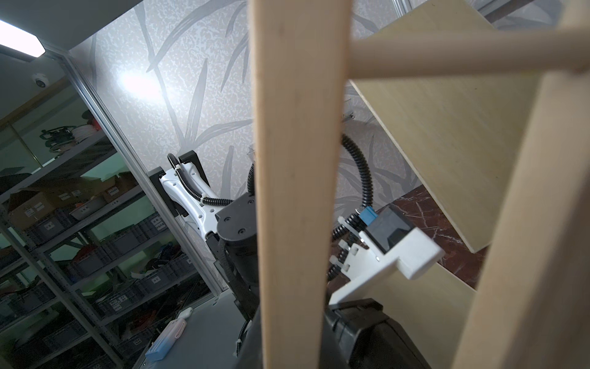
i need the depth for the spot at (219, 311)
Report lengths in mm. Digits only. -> 709
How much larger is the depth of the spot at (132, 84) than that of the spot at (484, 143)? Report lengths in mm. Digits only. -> 302
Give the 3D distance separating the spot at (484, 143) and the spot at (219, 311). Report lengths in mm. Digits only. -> 829
